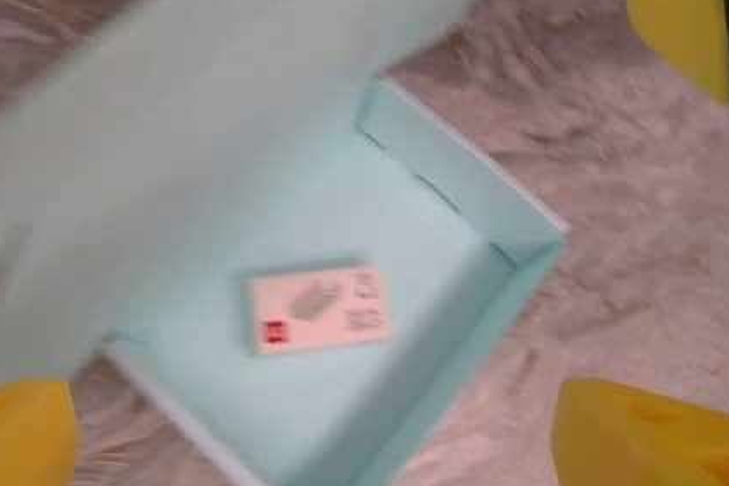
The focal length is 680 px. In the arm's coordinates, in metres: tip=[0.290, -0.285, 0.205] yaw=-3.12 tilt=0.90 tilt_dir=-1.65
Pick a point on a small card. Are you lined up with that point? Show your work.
Small card: at (316, 310)
Where the gripper would land if lowered vertically: (253, 462)
Error right in the picture ≈ 0.023 m
Error up in the picture ≈ 0.056 m
Picture right, in the arm's axes = (cos(yaw), sin(yaw)) = (cos(-3.12), sin(-3.12)) = (-1.000, -0.022)
Picture up, in the arm's axes = (-sin(yaw), cos(yaw)) = (0.022, -1.000)
Move = error right * picture right + error up * picture up = 0.023 * (-1.000, -0.022) + 0.056 * (0.022, -1.000) = (-0.022, -0.057) m
New position = tip + move = (0.290, -0.285) + (-0.022, -0.057) = (0.268, -0.342) m
Distance to move = sqrt((-0.022)^2 + (-0.057)^2) = 0.061 m
Lined up (within 0.02 m)? 0.061 >= 0.02, so no
